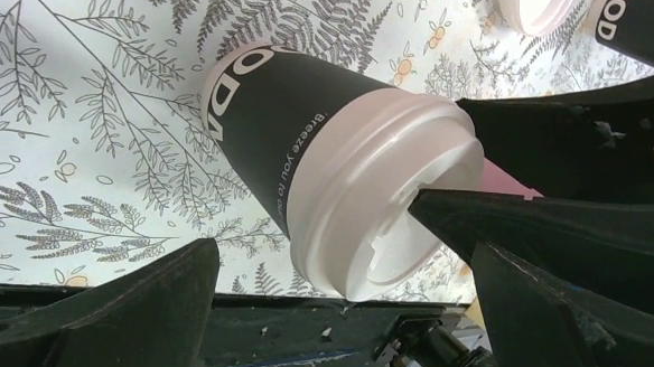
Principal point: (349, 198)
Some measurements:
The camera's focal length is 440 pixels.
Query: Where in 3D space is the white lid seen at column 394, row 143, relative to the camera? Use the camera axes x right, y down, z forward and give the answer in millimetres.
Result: (14, -18, 141)
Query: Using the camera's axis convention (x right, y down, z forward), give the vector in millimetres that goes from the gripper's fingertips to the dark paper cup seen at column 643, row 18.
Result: (276, -187, 257)
